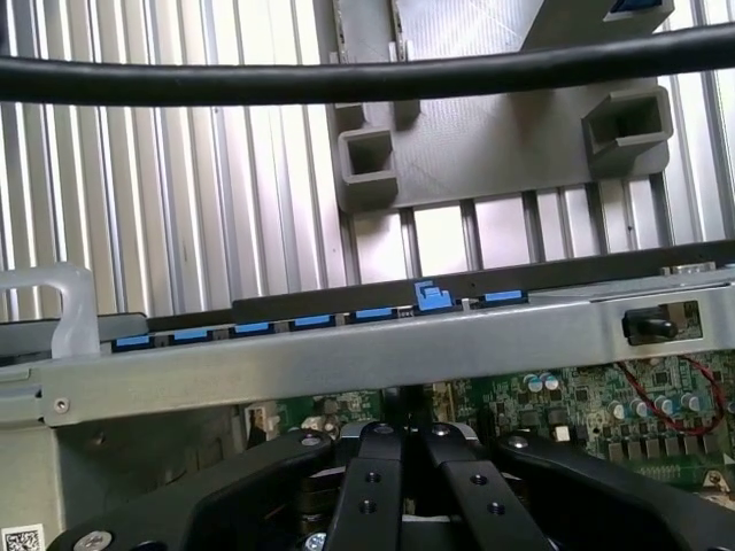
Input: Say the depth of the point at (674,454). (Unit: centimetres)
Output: ~25.3 cm.
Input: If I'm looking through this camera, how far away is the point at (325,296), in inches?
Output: ~11.2 in.
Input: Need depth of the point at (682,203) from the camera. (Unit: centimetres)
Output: ~28.2 cm.
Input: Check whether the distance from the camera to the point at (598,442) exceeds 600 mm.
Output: Nope.
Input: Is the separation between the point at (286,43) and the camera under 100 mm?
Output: Nope.
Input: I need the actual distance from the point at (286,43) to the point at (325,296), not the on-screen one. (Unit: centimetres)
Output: ~17.4 cm.
